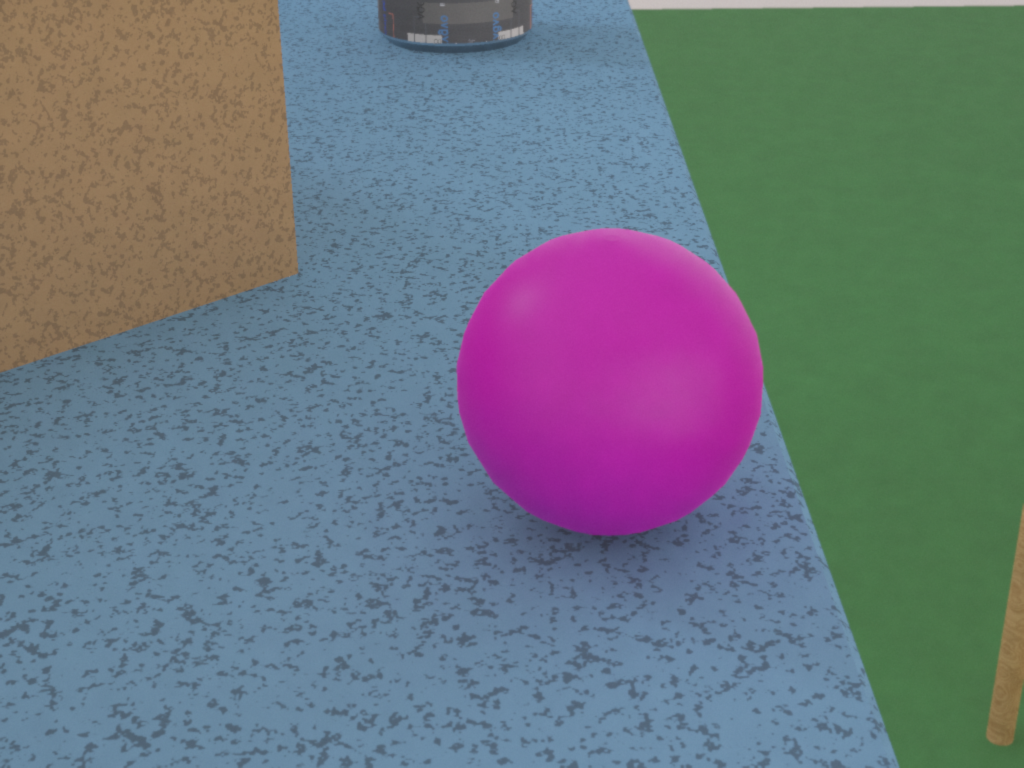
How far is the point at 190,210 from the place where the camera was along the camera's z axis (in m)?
0.377

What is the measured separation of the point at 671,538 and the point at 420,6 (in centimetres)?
38.5

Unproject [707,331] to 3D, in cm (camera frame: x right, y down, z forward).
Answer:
(3.4, -0.9, 25.9)

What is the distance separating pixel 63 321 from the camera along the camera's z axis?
0.361m

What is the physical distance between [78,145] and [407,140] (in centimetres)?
18.2

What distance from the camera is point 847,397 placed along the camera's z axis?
2366 millimetres

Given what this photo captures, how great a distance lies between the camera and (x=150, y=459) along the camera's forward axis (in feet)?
1.032

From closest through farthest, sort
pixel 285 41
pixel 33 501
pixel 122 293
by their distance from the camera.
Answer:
pixel 33 501 < pixel 122 293 < pixel 285 41

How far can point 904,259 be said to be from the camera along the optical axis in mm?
2893

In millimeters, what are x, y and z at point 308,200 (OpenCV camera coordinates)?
(-62, -56, 461)

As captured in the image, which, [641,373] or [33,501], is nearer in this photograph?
[641,373]

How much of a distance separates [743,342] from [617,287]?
2.6 centimetres

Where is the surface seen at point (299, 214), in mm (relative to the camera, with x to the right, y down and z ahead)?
(-63, -51, 450)

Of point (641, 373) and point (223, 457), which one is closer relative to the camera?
point (641, 373)

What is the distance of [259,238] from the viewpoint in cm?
39.5

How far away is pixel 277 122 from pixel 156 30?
1.71 inches

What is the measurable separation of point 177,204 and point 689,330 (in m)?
0.166

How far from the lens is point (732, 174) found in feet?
11.044

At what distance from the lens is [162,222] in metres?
0.372

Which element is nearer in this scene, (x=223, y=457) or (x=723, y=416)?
(x=723, y=416)

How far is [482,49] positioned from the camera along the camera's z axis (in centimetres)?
62.8

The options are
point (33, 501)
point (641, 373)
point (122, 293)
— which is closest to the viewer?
point (641, 373)

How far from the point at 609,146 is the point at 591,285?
25.9 cm
